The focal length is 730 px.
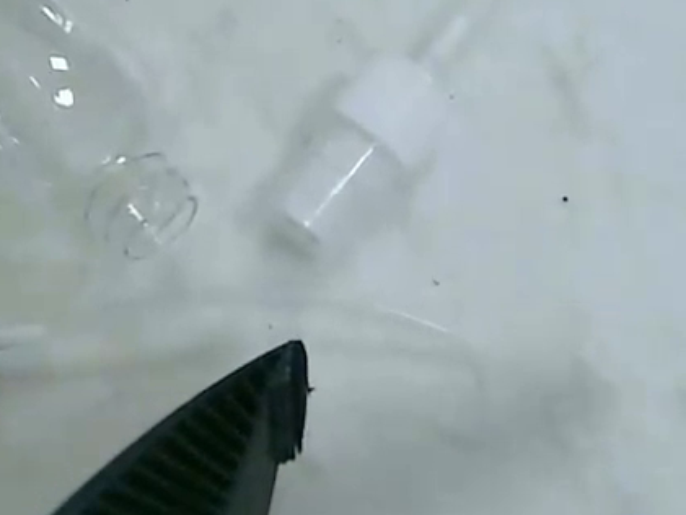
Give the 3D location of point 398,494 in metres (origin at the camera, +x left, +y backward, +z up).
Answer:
(-0.011, -0.149, -0.048)

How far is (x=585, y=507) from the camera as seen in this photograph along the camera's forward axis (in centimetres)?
14.5

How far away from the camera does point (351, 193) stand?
15.4 centimetres

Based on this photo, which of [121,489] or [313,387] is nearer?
[121,489]

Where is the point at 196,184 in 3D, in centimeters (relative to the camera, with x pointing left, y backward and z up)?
(3.4, -16.8, 1.7)

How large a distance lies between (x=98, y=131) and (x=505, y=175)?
0.095 metres

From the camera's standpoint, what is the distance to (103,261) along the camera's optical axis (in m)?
0.166

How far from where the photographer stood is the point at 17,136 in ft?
0.576

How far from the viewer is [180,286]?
163mm

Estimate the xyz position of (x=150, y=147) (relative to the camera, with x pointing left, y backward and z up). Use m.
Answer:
(0.045, -0.172, 0.026)

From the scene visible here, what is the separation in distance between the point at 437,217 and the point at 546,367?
0.039 m

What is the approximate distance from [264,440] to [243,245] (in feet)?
0.198

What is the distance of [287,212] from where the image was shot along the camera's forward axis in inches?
6.12

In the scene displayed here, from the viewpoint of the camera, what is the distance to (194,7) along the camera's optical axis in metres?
0.179

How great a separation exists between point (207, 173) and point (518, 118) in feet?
0.235

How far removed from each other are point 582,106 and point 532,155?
0.016 meters

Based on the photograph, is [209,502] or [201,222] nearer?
[209,502]

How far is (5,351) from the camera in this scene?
0.537 feet

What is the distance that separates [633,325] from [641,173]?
0.033 metres

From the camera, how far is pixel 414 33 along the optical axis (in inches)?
6.76

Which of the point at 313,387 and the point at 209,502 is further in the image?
the point at 313,387
